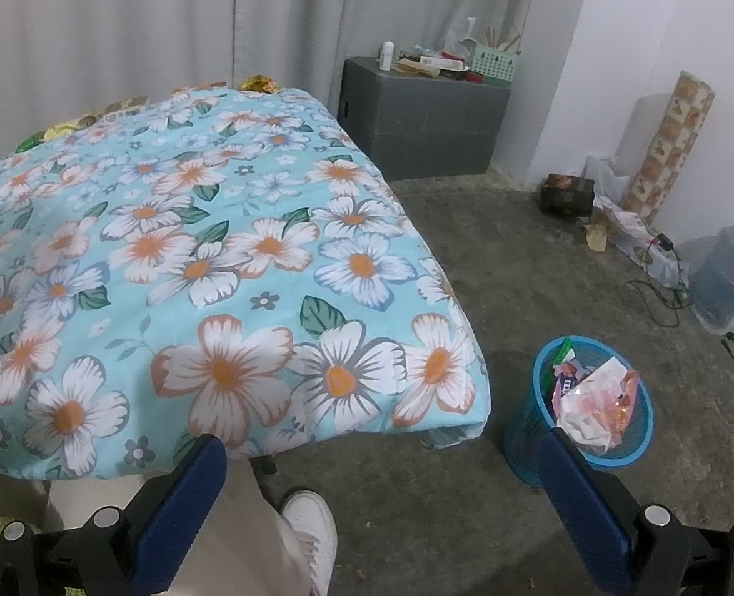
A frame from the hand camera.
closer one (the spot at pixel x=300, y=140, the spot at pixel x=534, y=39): the spot at pixel x=300, y=140
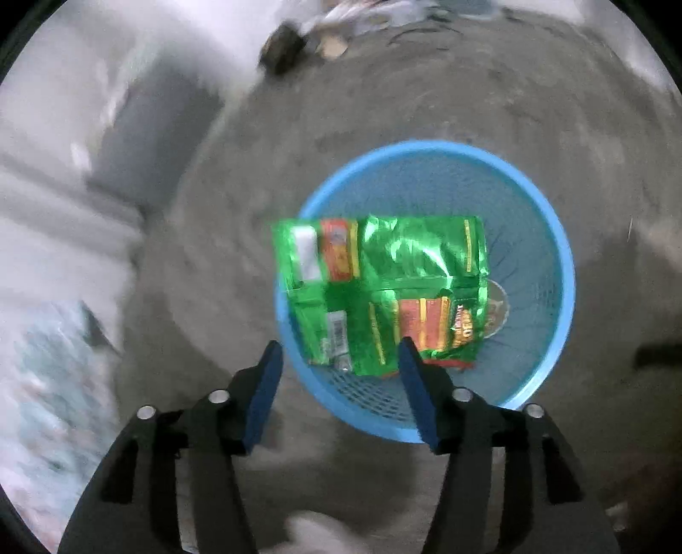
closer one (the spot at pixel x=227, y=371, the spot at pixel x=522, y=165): the spot at pixel x=522, y=165
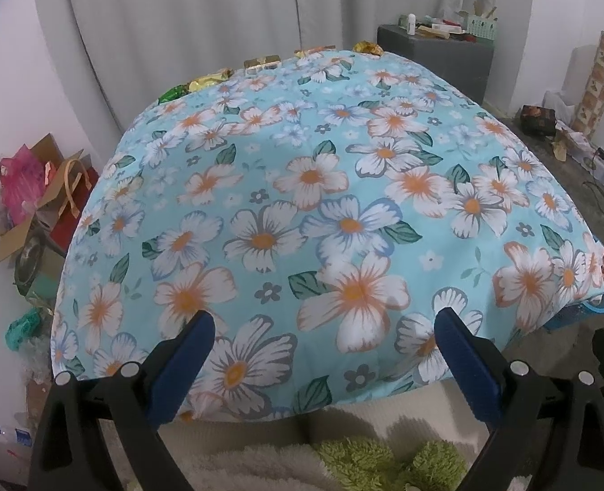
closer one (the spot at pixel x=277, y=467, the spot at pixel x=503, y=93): the spot at pixel x=277, y=467
